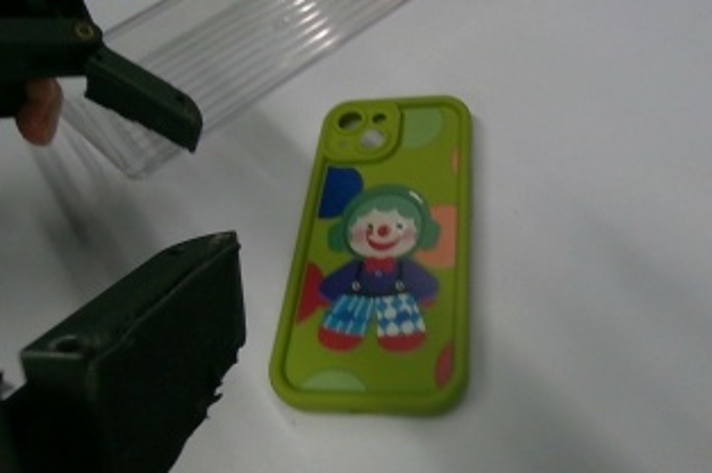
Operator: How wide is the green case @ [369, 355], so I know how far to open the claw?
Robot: 7.4 centimetres
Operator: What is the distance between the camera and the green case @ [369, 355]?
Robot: 18.5 centimetres
